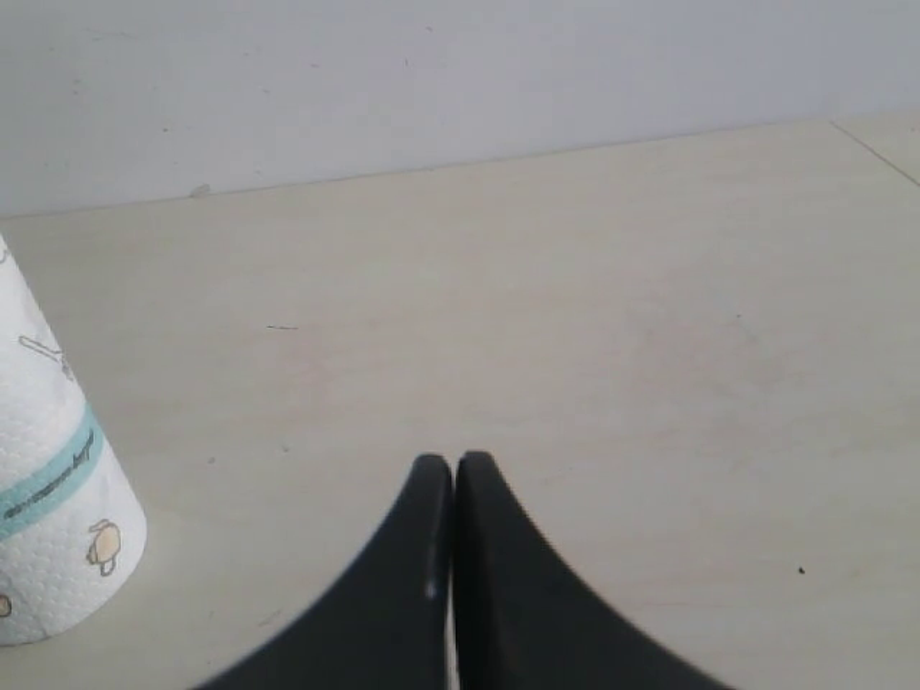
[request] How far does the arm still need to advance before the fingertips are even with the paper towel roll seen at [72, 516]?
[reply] ~147 millimetres
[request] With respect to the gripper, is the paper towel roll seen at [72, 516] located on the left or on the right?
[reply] left
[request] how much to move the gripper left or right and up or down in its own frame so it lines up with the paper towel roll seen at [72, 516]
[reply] 156 millimetres to the left and 109 millimetres down
